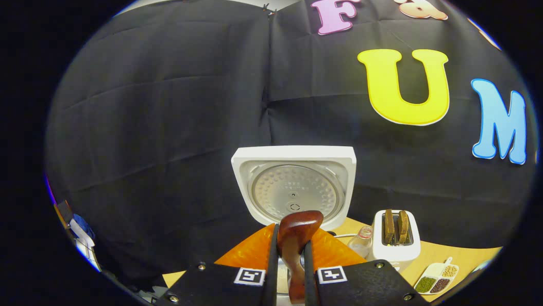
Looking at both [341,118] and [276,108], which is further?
[276,108]

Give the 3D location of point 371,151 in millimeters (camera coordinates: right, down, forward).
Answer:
(360, -7, 531)

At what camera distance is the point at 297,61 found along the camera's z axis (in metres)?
0.647

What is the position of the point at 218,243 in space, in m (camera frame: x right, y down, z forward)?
(-0.388, 0.707, 0.973)

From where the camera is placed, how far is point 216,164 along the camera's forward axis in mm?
894

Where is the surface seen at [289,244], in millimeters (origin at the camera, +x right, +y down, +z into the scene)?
(11, 69, 95)

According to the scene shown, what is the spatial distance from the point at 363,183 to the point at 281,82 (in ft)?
2.056

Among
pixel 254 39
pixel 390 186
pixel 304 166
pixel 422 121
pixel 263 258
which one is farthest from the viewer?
pixel 254 39

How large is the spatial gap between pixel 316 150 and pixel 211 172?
2.447 ft

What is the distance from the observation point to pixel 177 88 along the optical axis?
2.258 feet

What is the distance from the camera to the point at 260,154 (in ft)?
1.003

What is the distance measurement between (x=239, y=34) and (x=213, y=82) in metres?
0.389

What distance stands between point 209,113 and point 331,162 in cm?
74.2

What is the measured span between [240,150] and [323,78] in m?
0.503

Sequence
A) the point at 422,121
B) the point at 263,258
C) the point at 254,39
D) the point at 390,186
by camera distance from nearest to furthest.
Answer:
the point at 263,258
the point at 422,121
the point at 390,186
the point at 254,39

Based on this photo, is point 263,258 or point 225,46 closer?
point 263,258

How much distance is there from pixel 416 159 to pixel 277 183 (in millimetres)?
476

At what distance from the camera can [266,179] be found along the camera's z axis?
0.325 meters

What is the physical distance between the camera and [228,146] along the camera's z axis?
87.9cm

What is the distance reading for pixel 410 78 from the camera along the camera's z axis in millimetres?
354

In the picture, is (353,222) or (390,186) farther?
(353,222)

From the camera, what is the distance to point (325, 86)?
0.600 metres

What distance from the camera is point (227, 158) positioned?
0.908 metres
